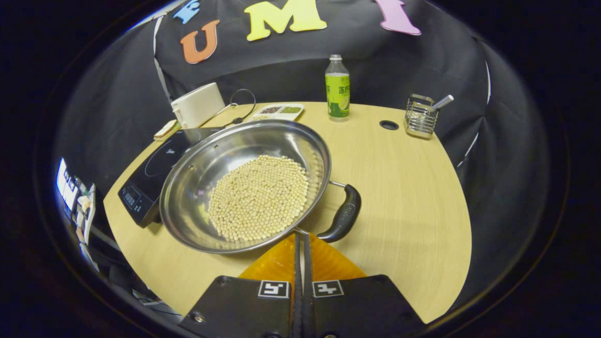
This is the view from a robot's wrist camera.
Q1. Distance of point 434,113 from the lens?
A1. The distance from the camera to point 434,113 is 11.2 in.

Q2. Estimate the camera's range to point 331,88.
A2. The distance from the camera to point 331,88 comes out to 14.6 in.

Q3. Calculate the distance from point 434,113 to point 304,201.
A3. Between point 434,113 and point 304,201, the distance is 15.3 in.

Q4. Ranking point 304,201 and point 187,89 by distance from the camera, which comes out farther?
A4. Of point 304,201 and point 187,89, the camera is farther from point 187,89.

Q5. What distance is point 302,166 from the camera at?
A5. The photo places point 302,166 at a depth of 10.9 in.

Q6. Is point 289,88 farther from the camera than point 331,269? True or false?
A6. true

